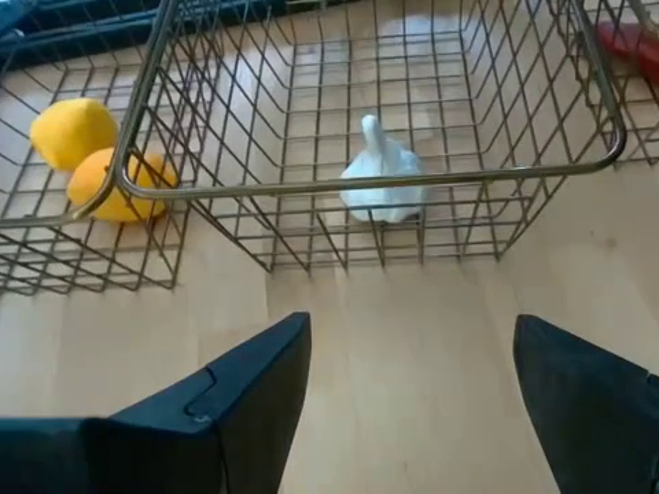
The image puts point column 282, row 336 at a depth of 9.0 centimeters.
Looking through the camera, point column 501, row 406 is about 24.0 centimeters away.
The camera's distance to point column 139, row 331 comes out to 30.5 centimeters.
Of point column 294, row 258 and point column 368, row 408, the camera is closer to point column 368, row 408.
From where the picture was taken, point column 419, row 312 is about 27.5 centimeters away.
